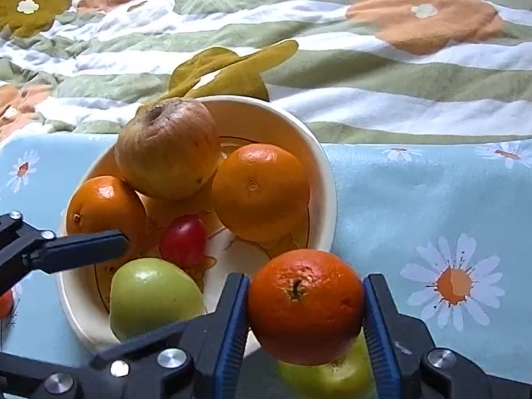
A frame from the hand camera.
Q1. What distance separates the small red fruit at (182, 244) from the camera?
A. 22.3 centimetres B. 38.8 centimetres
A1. A

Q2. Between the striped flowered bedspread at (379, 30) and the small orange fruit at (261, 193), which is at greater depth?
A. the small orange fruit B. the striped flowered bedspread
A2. B

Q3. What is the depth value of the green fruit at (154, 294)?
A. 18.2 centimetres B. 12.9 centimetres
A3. A

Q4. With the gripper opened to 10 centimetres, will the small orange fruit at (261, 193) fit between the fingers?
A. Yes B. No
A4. A

